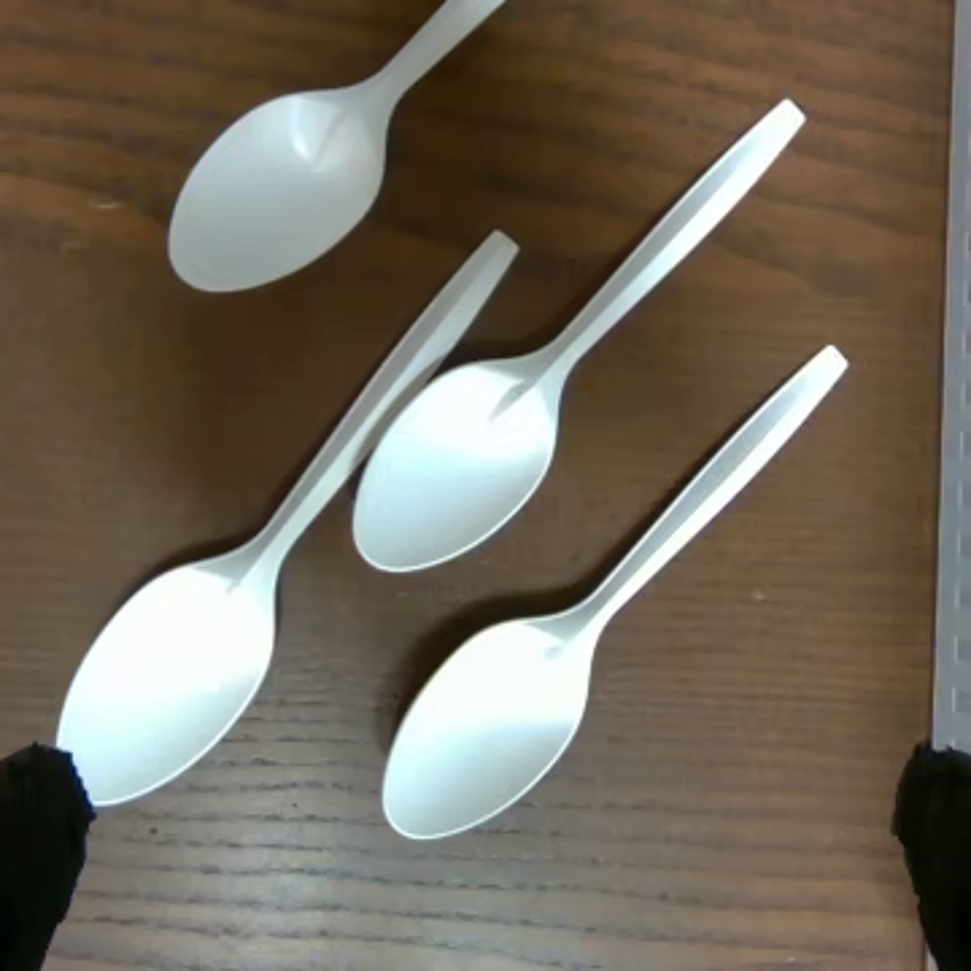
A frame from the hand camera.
- gripper advance needed to reach the thin white utensil handle at (780, 416) (m): 0.149
- lateral correction for the thin white utensil handle at (780, 416): right
- the spoon at (457, 470) depth from viewpoint (m): 0.212
- the spoon at (457, 470) lateral offset from the fingertips (m; count right as positive): -0.006
